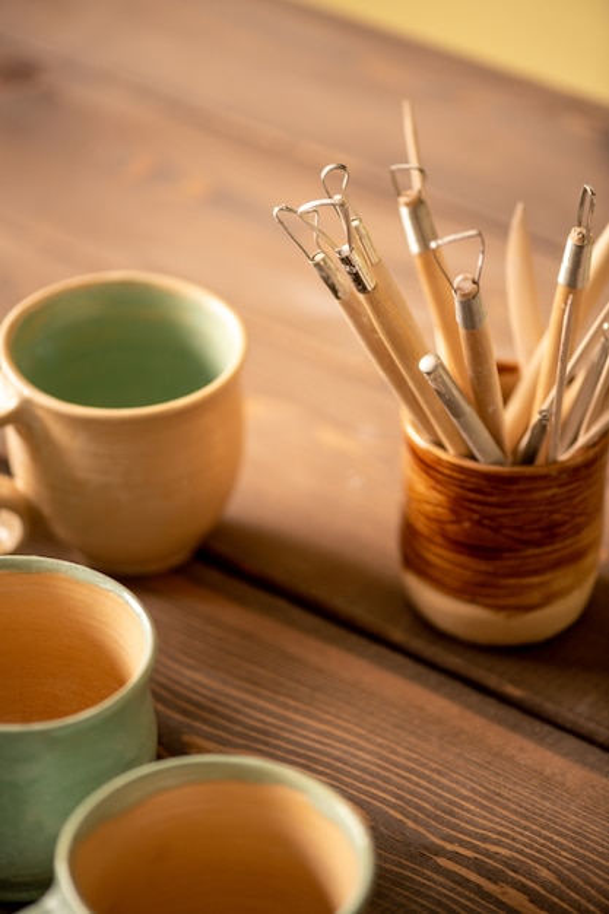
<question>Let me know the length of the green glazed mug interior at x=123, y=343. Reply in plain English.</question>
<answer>Along its longest axis, the green glazed mug interior at x=123, y=343 measures 96 mm.</answer>
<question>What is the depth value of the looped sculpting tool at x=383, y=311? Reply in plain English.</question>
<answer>From where the picture was taken, the looped sculpting tool at x=383, y=311 is about 770 mm away.</answer>
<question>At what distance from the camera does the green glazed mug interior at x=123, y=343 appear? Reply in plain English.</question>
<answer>The distance between the lens and the green glazed mug interior at x=123, y=343 is 914 mm.</answer>
